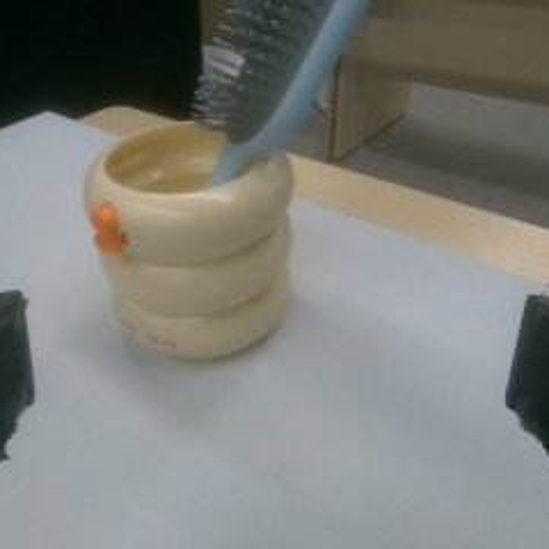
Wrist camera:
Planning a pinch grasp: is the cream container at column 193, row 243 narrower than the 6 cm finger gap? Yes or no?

no

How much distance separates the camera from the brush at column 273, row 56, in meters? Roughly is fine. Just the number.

0.20

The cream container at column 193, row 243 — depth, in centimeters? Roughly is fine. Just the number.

22

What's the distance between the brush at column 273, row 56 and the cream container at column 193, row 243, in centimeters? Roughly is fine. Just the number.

8

